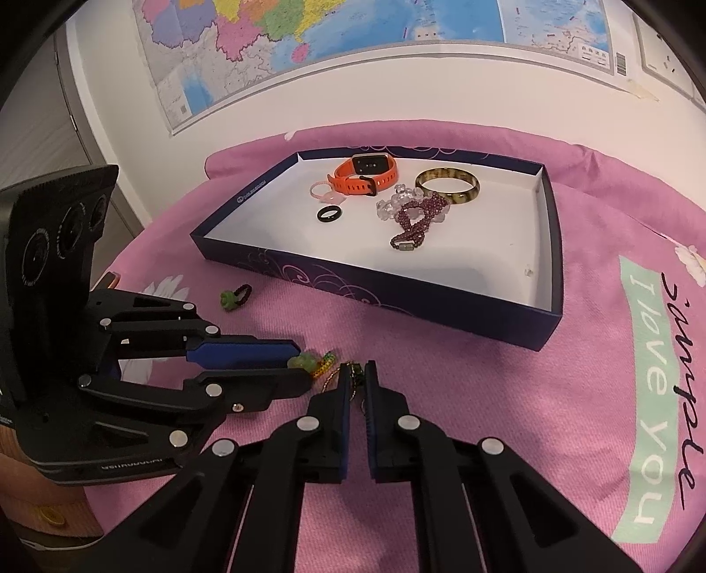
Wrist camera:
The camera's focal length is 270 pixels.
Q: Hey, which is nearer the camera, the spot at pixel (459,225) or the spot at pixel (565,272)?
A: spot at pixel (565,272)
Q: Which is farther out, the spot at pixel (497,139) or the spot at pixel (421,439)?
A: spot at pixel (497,139)
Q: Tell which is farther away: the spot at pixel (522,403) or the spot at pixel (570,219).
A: spot at pixel (570,219)
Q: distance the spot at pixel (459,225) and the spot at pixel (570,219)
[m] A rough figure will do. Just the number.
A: 0.11
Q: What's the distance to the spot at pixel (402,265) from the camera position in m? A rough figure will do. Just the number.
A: 0.18
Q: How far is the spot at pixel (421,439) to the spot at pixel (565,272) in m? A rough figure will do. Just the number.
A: 0.16
